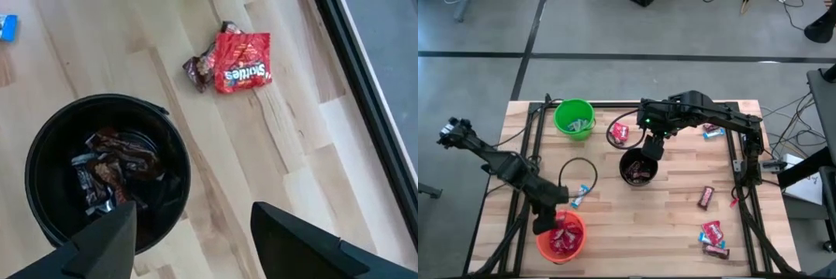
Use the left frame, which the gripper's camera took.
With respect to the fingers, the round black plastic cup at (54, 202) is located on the left.
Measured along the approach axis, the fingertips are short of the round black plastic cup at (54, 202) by 18 cm.
